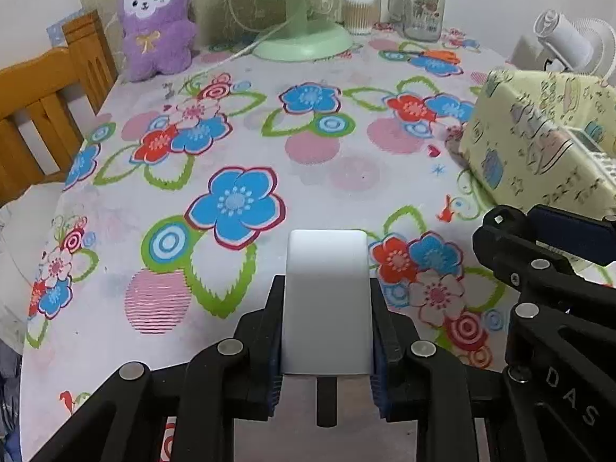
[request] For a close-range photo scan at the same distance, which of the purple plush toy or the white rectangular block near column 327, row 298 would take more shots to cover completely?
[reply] the purple plush toy
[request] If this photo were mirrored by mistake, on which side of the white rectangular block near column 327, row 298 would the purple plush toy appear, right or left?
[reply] right
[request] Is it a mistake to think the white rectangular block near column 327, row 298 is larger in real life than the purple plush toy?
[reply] yes
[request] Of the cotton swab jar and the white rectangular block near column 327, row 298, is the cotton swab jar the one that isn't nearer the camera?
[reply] yes
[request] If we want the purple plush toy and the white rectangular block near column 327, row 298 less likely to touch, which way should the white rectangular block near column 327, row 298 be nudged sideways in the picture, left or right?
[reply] right
